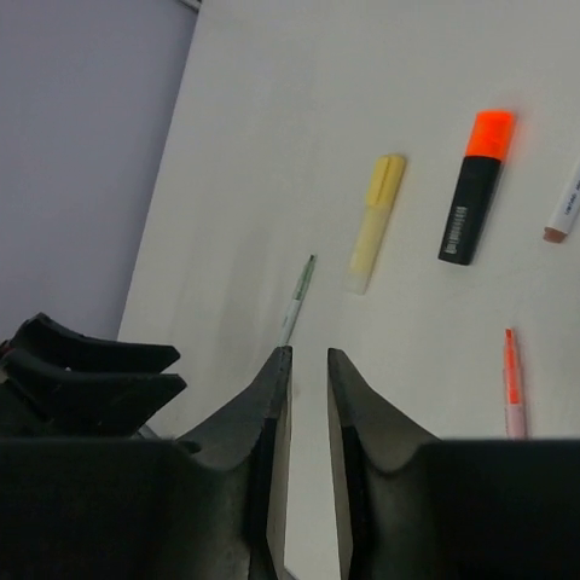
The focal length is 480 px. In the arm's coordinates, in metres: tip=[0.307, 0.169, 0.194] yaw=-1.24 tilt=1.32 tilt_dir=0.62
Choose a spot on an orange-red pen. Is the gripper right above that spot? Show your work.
Orange-red pen: at (512, 380)
Spot straight below the gripper: (557, 396)
Gap right in the image ≈ -0.023 m
Gap up in the image ≈ 0.011 m
Image right, in the arm's axes = (cos(yaw), sin(yaw)) = (cos(-1.24), sin(-1.24)) = (0.325, -0.946)
Image up, in the arm's axes = (-sin(yaw), cos(yaw)) = (0.946, 0.325)
Move = gap right · image right + gap up · image up = -0.023 · (0.325, -0.946) + 0.011 · (0.946, 0.325) = (0.003, 0.025) m
New position = tip + move = (0.307, 0.169) + (0.003, 0.025) = (0.310, 0.194) m
Length of the move = √(0.003² + 0.025²) = 0.025 m
Lined up (within 0.02 m)? 0.025 ≥ 0.02, so no
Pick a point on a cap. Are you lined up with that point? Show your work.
Cap: at (494, 126)
Spot straight below the gripper: (557, 396)
Gap right in the image ≈ -0.003 m
Gap up in the image ≈ 0.176 m
Image right, in the arm's axes = (cos(yaw), sin(yaw)) = (cos(-1.24), sin(-1.24)) = (0.325, -0.946)
Image up, in the arm's axes = (-sin(yaw), cos(yaw)) = (0.946, 0.325)
Move = gap right · image right + gap up · image up = -0.003 · (0.325, -0.946) + 0.176 · (0.946, 0.325) = (0.166, 0.060) m
New position = tip + move = (0.307, 0.169) + (0.166, 0.060) = (0.473, 0.229) m
Length of the move = √(0.166² + 0.060²) = 0.177 m
Lined up (within 0.02 m)? 0.177 ≥ 0.02, so no
